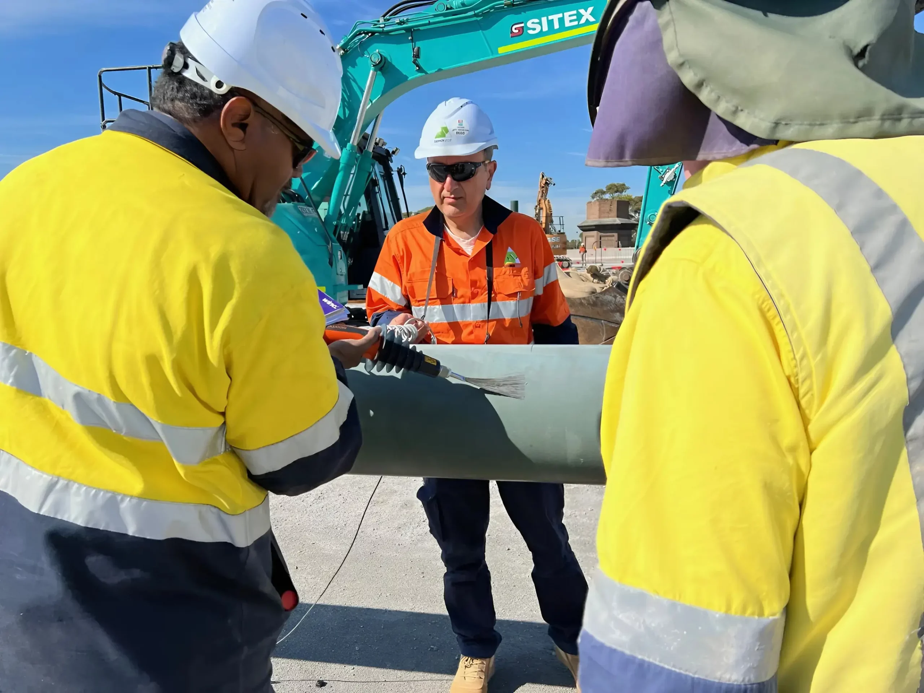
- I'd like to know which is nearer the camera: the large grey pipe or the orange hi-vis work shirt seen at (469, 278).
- The large grey pipe
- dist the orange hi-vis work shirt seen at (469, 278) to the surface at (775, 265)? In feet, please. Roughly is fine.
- 5 feet
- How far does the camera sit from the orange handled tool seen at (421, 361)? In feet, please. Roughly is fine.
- 5 feet
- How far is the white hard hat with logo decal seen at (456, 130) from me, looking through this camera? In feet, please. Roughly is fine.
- 8 feet
